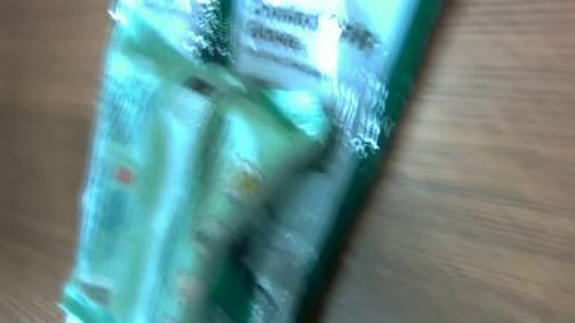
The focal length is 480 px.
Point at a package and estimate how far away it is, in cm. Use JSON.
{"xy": [313, 28], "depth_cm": 14.0}
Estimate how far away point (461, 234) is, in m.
0.135
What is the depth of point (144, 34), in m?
0.164
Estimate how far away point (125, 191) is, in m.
0.154
